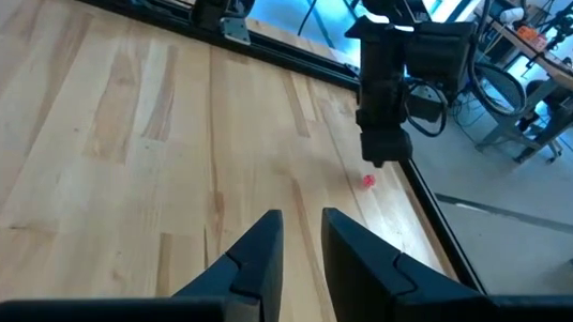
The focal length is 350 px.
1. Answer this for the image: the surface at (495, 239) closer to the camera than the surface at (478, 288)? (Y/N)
N
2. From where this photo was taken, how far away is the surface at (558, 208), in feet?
10.7 ft
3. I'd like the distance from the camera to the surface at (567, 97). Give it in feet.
10.6 ft
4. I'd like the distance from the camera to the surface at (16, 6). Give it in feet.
1.5 ft
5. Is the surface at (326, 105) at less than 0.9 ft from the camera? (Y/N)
N
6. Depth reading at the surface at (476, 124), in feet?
12.4 ft
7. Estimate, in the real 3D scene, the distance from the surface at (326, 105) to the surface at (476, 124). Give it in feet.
12.1 ft
